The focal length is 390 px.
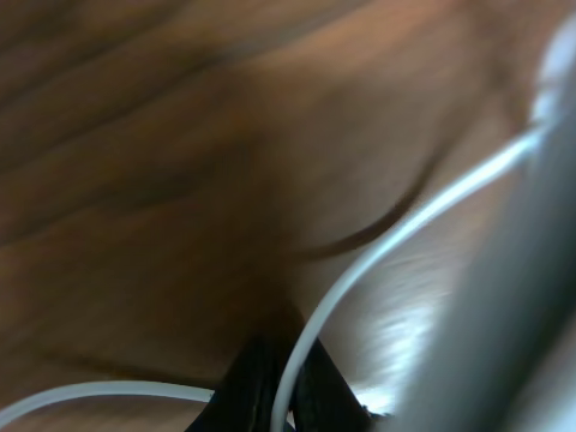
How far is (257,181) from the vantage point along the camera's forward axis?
0.288 ft

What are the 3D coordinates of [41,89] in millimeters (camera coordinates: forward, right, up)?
(83, -54, 28)

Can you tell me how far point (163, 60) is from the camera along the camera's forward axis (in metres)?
0.083

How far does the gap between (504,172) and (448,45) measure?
31mm

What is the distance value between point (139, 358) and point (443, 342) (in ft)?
0.239

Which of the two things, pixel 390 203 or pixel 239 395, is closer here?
pixel 239 395

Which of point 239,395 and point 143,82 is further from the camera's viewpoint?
point 143,82

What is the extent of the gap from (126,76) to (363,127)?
5.3 cm

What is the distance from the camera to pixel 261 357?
0.265 feet

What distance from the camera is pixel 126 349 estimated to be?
0.093 meters

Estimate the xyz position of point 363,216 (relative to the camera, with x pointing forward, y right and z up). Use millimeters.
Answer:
(90, 17, 0)

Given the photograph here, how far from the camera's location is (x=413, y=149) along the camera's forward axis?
0.088 metres

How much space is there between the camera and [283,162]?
88 millimetres

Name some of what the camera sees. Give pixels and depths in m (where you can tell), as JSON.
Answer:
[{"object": "table", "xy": [76, 143], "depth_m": 0.085}, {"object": "white cable", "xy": [400, 228]}]

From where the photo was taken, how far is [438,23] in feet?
0.277

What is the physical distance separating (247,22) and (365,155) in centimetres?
3.8

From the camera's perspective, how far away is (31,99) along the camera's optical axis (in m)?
0.084
